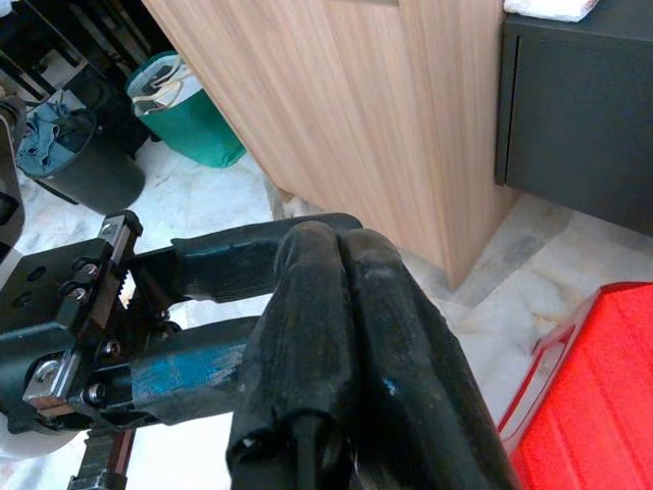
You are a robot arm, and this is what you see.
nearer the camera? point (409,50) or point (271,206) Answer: point (409,50)
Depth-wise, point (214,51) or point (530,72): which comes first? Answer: point (530,72)
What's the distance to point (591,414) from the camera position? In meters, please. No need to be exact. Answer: approximately 0.36 m
